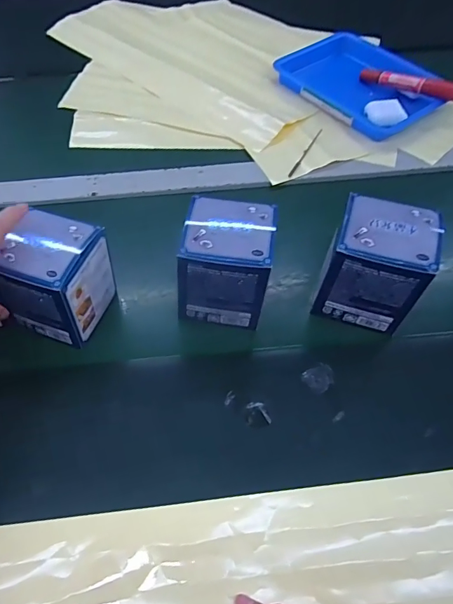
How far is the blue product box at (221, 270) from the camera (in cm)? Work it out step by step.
Edge pixels: (231, 200), (215, 324)
True span ~ 12.1 cm
Apparent span = sqrt((231 - 215)**2 + (324 - 200)**2) = 125 px
Focal length ~ 420 px
Depth = focal length * true span / apparent span = 420 * 12.1 / 125 = 40.7 cm
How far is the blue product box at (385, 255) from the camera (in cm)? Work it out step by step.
Edge pixels: (403, 204), (365, 329)
True span ~ 12.4 cm
Apparent span = sqrt((403 - 365)**2 + (329 - 204)**2) = 131 px
Depth = focal length * true span / apparent span = 420 * 12.4 / 131 = 39.8 cm
